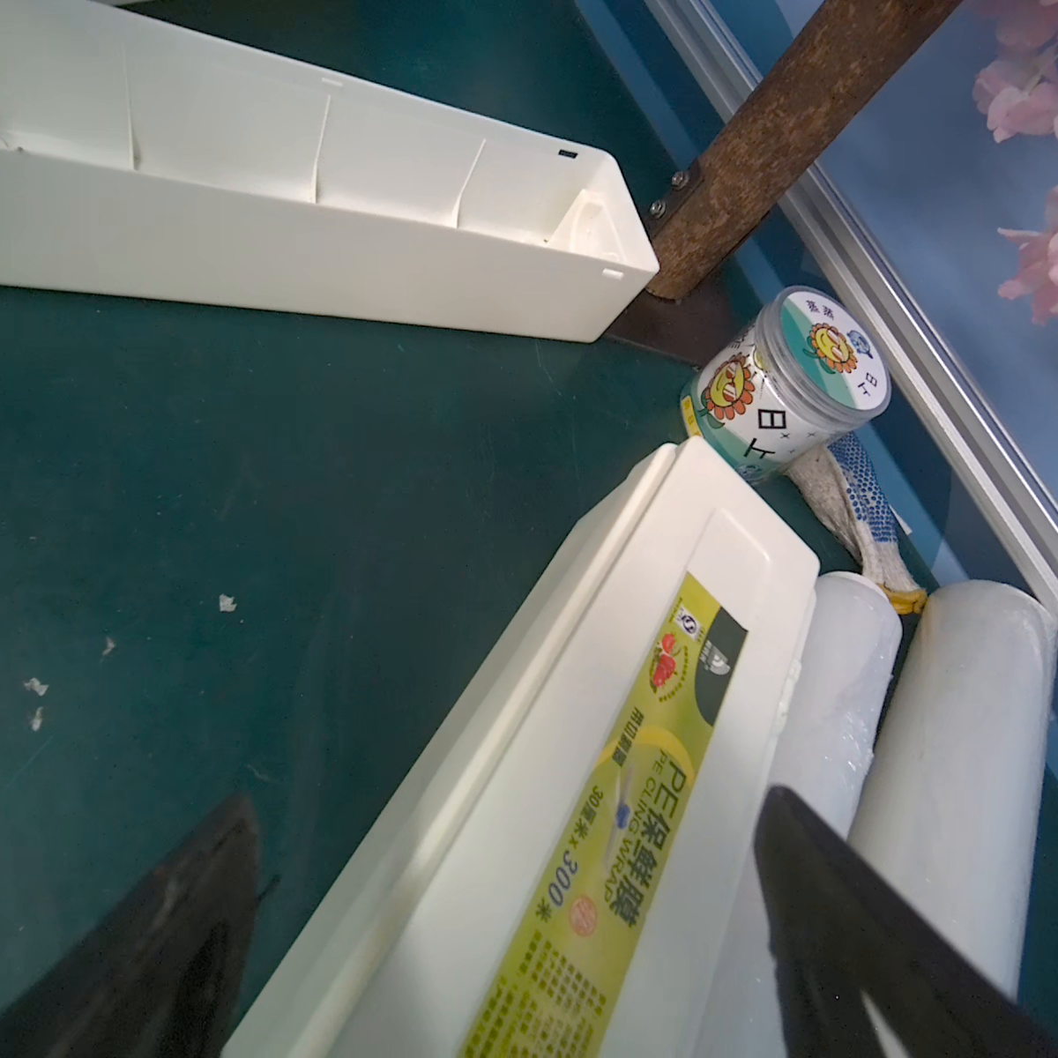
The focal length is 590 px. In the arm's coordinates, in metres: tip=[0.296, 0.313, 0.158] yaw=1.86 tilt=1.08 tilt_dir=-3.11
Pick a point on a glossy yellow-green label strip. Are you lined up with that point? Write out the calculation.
Glossy yellow-green label strip: at (607, 823)
Where the gripper would land if lowered vertically: (319, 870)
Offset right in the image ≈ 0.060 m
Offset up in the image ≈ 0.009 m
Image right, in the arm's axes = (cos(yaw), sin(yaw)) = (cos(1.86), sin(1.86)) = (-0.285, 0.958)
Image up, in the arm's axes = (-sin(yaw), cos(yaw)) = (-0.958, -0.285)
Move = offset right × image right + offset up × image up = 0.060 × (-0.285, 0.958) + 0.009 × (-0.958, -0.285) = (-0.026, 0.055) m
New position = tip + move = (0.296, 0.313) + (-0.026, 0.055) = (0.270, 0.368) m
Distance to move = √((-0.026)² + 0.055²) = 0.061 m
Lined up (within 0.02 m)? 0.061 ≥ 0.02, so no
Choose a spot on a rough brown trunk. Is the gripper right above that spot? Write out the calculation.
Rough brown trunk: at (774, 137)
Where the gripper would land if lowered vertically: (319, 870)
Offset right in the image ≈ 0.168 m
Offset up in the image ≈ 0.328 m
Image right, in the arm's axes = (cos(yaw), sin(yaw)) = (cos(1.86), sin(1.86)) = (-0.285, 0.958)
Image up, in the arm's axes = (-sin(yaw), cos(yaw)) = (-0.958, -0.285)
Move = offset right × image right + offset up × image up = 0.168 × (-0.285, 0.958) + 0.328 × (-0.958, -0.285) = (-0.362, 0.067) m
New position = tip + move = (0.296, 0.313) + (-0.362, 0.067) = (-0.066, 0.380) m
Distance to move = √((-0.362)² + 0.067²) = 0.368 m
Lined up (within 0.02 m)? 0.368 ≥ 0.02, so no
